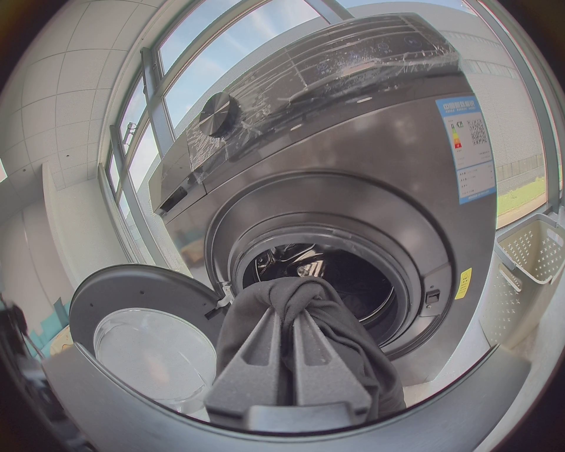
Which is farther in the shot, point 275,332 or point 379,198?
point 379,198

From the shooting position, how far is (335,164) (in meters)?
0.14

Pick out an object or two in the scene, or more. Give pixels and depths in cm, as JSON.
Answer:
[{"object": "bunched cloth", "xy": [353, 347], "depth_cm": 6.9}]

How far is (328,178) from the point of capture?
0.507 feet

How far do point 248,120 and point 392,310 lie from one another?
1.248 ft

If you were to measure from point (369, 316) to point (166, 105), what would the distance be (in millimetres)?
1992

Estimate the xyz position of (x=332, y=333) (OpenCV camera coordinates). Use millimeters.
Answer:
(29, 62, 74)

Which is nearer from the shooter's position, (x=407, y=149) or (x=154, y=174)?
(x=407, y=149)

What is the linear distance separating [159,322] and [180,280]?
102 millimetres

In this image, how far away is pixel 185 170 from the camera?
212 mm

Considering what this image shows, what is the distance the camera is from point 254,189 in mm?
192

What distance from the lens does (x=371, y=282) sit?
1.313 ft

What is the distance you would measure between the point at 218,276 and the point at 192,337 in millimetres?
152

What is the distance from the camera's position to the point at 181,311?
0.818 feet

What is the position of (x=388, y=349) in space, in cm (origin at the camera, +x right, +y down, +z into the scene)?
(21.4, 25.1, 21.4)

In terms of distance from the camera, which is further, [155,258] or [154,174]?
[155,258]

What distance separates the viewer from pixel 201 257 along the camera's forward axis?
299mm

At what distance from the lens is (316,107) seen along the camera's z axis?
124 mm
